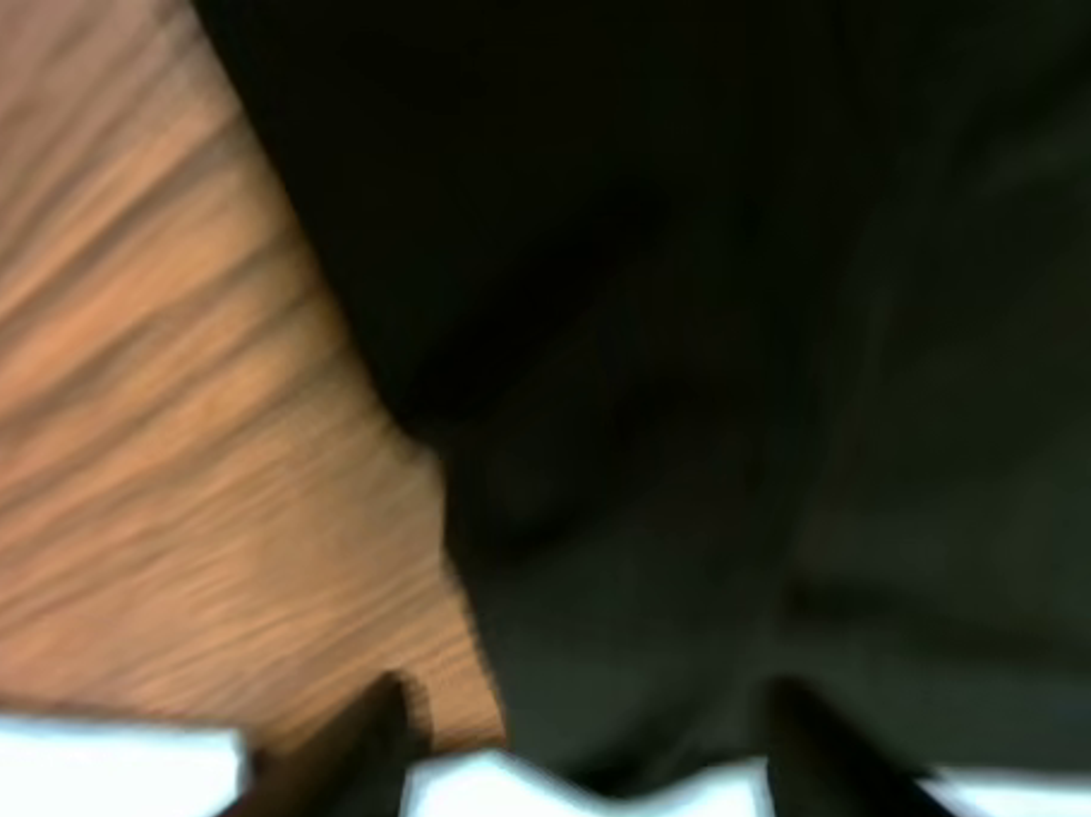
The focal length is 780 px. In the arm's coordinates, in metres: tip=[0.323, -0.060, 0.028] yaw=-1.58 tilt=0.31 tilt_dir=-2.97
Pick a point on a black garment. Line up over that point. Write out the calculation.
Black garment: at (845, 286)
Spot straight below the gripper: (572, 504)
Error right in the picture: about 0.035 m
Error up in the picture: about 0.037 m
Picture right, in the arm's axes = (cos(yaw), sin(yaw)) = (cos(-1.58), sin(-1.58)) = (-0.009, -1.000)
Picture up, in the arm's axes = (-sin(yaw), cos(yaw)) = (1.000, -0.009)
Move = error right * picture right + error up * picture up = 0.035 * (-0.009, -1.000) + 0.037 * (1.000, -0.009) = (0.037, -0.035) m
Goal = tip + move = (0.323, -0.060) + (0.037, -0.035) = (0.360, -0.095) m
Length of the move = sqrt(0.037^2 + (-0.035)^2) = 0.051 m
Lined up before moving (within 0.02 m)? 0.051 >= 0.02, so no
